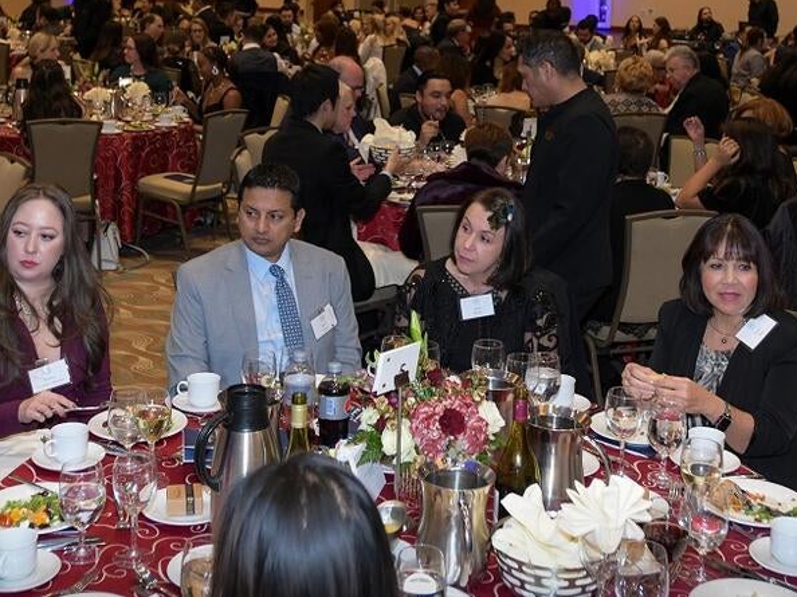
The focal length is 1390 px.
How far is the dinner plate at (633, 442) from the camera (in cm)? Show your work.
Edge pixels: (589, 424), (649, 442)
Actual size: about 14.3 cm
Size in pixels = sqrt((649 - 589)^2 + (442 - 424)^2) = 63 px
Distance from the camera = focal length * actual size / size in pixels = 1390 * 14.3 / 63 = 315.5 cm
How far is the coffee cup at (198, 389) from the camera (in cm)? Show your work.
Edge pixels: (179, 384), (220, 384)
Actual size: about 9.8 cm
Size in pixels = 220 - 179 = 41 px
Distance from the camera = focal length * actual size / size in pixels = 1390 * 9.8 / 41 = 332.2 cm
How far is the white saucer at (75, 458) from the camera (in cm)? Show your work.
Edge pixels: (31, 456), (105, 457)
Actual size: about 15.5 cm
Size in pixels = sqrt((105 - 31)^2 + (457 - 456)^2) = 74 px
Distance from the camera = focal length * actual size / size in pixels = 1390 * 15.5 / 74 = 291.1 cm
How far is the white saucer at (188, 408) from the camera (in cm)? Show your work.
Edge pixels: (170, 405), (221, 403)
Actual size: about 12.1 cm
Size in pixels = sqrt((221 - 170)^2 + (405 - 403)^2) = 51 px
Distance from the camera = focal length * actual size / size in pixels = 1390 * 12.1 / 51 = 329.8 cm
